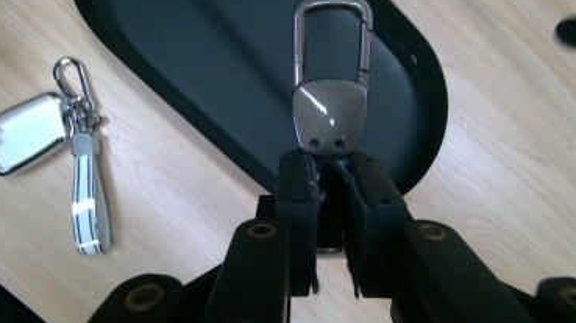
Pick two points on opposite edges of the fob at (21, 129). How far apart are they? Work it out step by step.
Physical span ~ 3.6 cm
Endpoints: (11, 109), (36, 155)
Span in pixels = sqrt((36 - 11)**2 + (155 - 109)**2) = 52 px
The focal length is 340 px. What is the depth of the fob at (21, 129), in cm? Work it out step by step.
Distance = focal length * physical span / span in pixels = 340 * 3.6 / 52 = 23.5 cm
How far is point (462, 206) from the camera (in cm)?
27.3
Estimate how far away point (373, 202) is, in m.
0.078
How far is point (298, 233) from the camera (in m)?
0.080
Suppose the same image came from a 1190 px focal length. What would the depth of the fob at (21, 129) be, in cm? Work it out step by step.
Distance = focal length * physical span / span in pixels = 1190 * 3.6 / 52 = 82.4 cm
